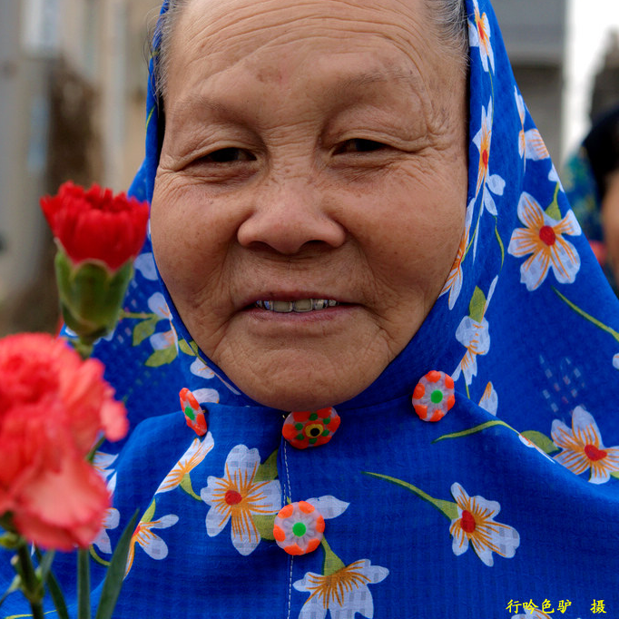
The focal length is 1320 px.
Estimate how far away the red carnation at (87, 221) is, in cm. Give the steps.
Opposite edges: (40, 206), (148, 206)
Physical span ≈ 3.6 cm
Span in pixels = 148 - 40 = 108 px
Depth = focal length × physical span / span in pixels = 1320 × 3.6 / 108 = 44.0 cm
